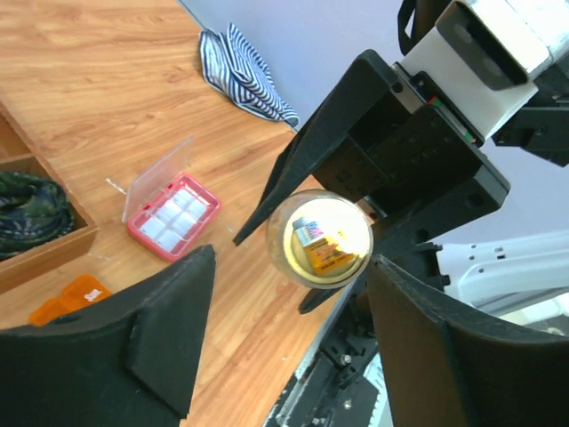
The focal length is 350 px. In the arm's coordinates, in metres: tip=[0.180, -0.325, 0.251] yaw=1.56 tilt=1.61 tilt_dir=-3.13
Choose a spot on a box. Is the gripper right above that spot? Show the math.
Box: at (20, 156)
Spot straight below the gripper: (288, 259)
Gap right in the picture ≈ -0.160 m
Gap up in the picture ≈ 0.146 m
Picture right, in the arm's axes = (cos(yaw), sin(yaw)) = (cos(1.56), sin(1.56)) = (0.011, 1.000)
Picture up, in the arm's axes = (-sin(yaw), cos(yaw)) = (-1.000, 0.011)
Move = gap right × picture right + gap up × picture up = -0.160 × (0.011, 1.000) + 0.146 × (-1.000, 0.011) = (-0.148, -0.158) m
New position = tip + move = (0.180, -0.325) + (-0.148, -0.158) = (0.032, -0.483) m
Length of the move = √((-0.148)² + (-0.158)²) = 0.216 m
Lined up (within 0.02 m)? 0.216 ≥ 0.02, so no
